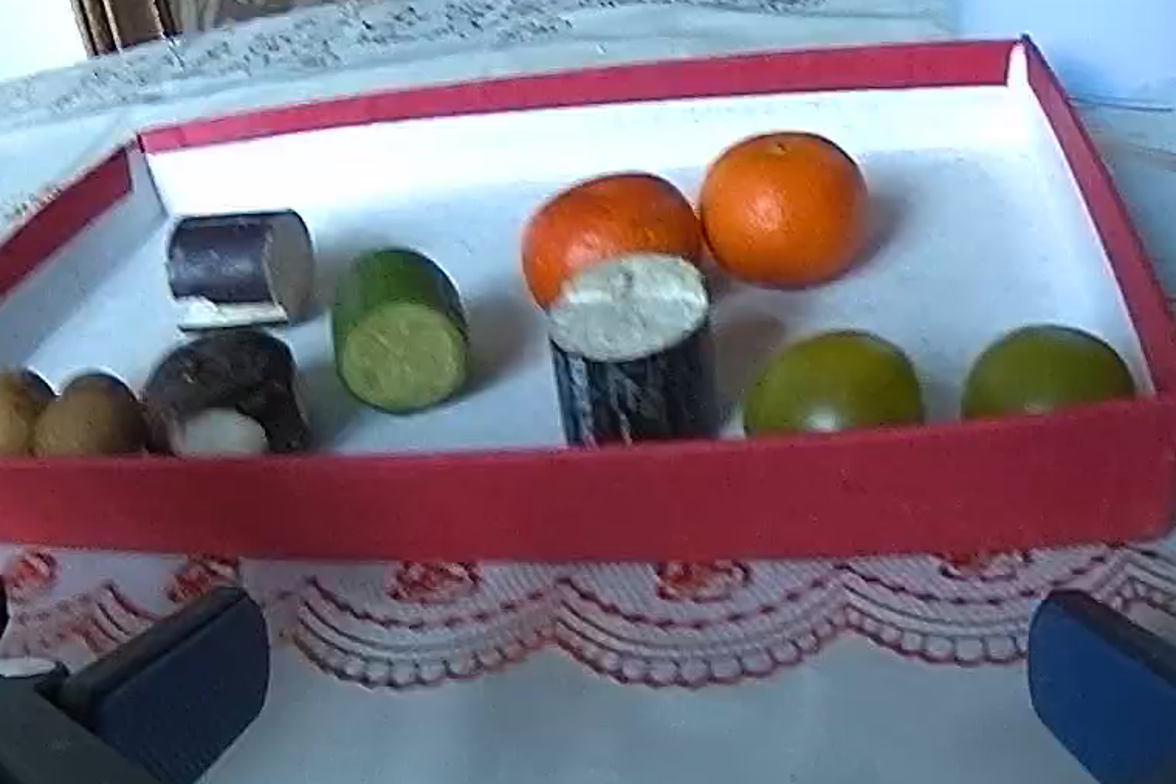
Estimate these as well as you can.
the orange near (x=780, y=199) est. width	4.0 cm
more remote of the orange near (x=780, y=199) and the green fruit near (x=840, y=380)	the orange
